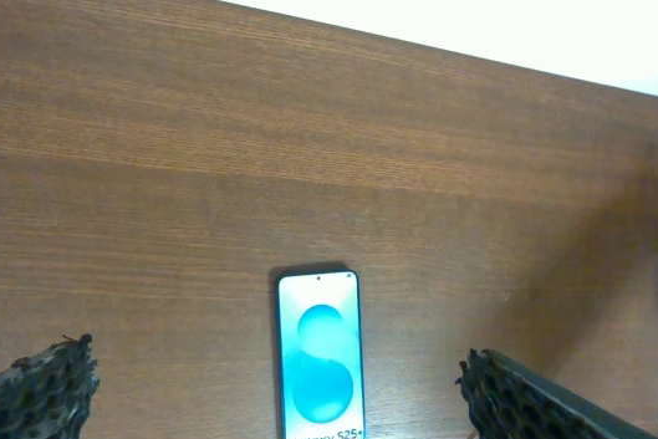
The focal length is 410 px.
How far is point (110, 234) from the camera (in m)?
0.313
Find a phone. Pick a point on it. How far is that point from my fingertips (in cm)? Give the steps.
Where the fingertips would meet: pixel (282, 367), depth ≈ 9.5 cm
Phone: pixel (317, 296), depth ≈ 34.9 cm
Ahead = object depth - fingertip depth = 34.9 - 9.5 = 25.4 cm
Right of the fingertips ≈ 2.8 cm
Down from the fingertips ≈ 2.8 cm
Straight-line distance = √(ahead² + right² + down²) = √(25.4² + 2.8² + 2.8²) = 25.7 cm
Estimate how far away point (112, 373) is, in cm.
30.8
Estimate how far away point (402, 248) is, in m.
0.388
